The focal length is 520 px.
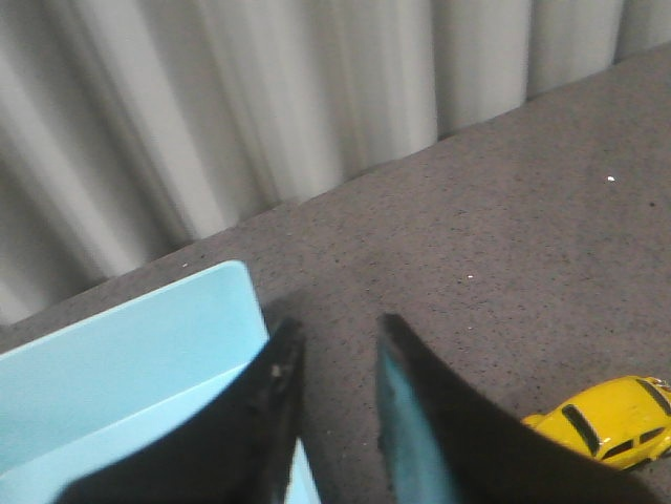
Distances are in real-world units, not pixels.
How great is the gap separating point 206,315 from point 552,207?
0.333 meters

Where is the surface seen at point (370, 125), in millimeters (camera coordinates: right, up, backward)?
(38, 117, -575)

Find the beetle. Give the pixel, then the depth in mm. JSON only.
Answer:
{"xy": [613, 420], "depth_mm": 294}

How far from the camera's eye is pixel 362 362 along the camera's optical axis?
40.5 centimetres

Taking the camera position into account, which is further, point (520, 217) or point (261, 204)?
point (261, 204)

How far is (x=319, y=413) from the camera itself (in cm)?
38.0

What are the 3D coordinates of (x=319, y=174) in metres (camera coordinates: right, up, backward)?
(-0.018, 0.059, -0.543)

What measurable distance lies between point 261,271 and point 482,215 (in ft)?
0.727

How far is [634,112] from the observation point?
1.921 feet

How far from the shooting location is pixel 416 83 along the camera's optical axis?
52.9 centimetres

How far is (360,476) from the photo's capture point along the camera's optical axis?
0.342m

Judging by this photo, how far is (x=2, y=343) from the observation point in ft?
1.598

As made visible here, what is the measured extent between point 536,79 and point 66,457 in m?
0.696

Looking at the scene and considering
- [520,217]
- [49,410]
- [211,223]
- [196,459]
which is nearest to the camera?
[196,459]

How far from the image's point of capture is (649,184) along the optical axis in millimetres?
496

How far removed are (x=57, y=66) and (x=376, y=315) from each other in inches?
12.97

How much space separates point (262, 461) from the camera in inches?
3.01

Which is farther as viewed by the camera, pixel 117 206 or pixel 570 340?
pixel 117 206
